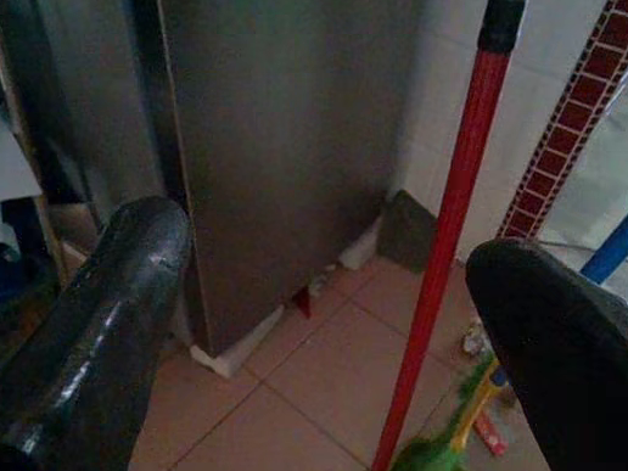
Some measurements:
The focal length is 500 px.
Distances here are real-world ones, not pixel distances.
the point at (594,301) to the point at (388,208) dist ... 1148mm
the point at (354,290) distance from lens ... 1119mm
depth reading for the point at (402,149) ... 1130mm
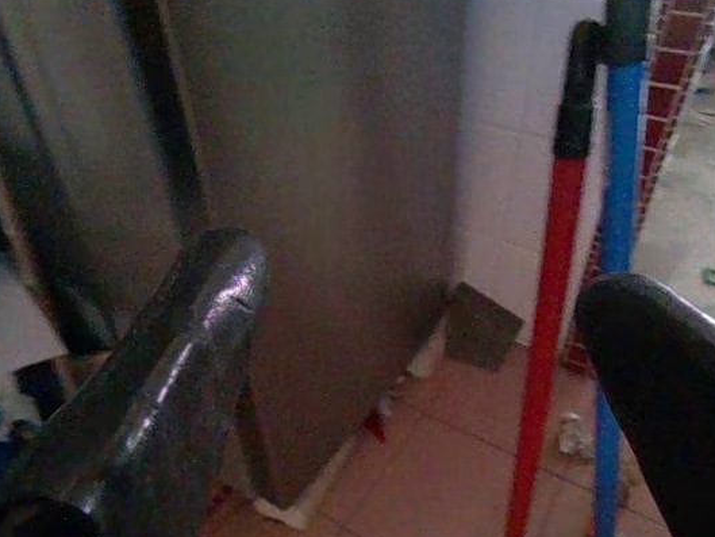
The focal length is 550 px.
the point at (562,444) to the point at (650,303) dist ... 996mm
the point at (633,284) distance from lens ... 90mm
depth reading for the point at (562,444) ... 970mm
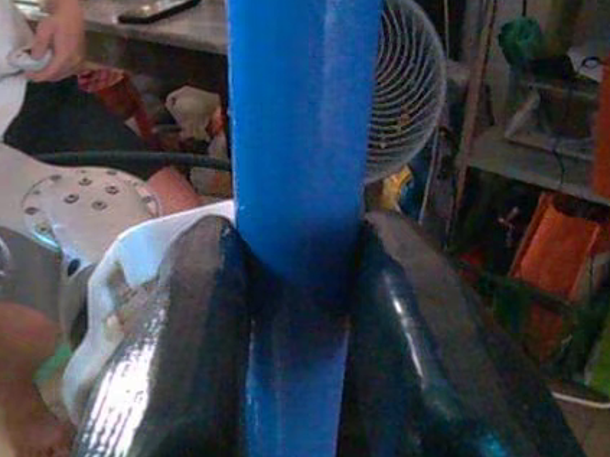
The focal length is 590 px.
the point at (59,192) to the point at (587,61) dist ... 869mm
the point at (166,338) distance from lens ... 64mm
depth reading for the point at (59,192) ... 234mm
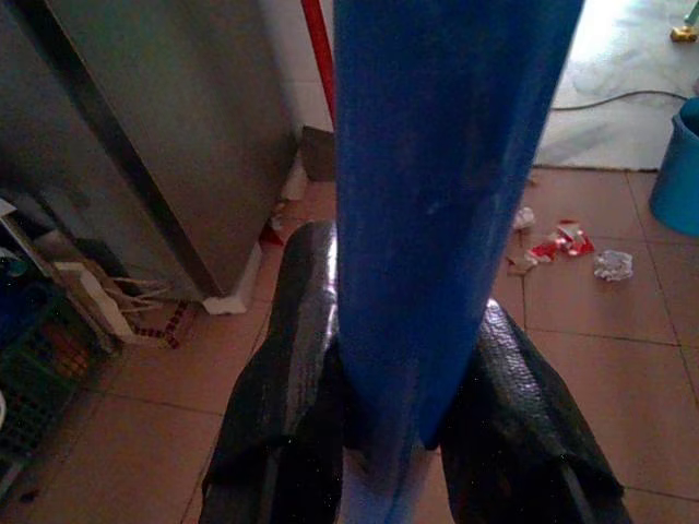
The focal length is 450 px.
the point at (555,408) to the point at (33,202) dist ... 997mm
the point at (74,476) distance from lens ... 833mm
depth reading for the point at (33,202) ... 825mm
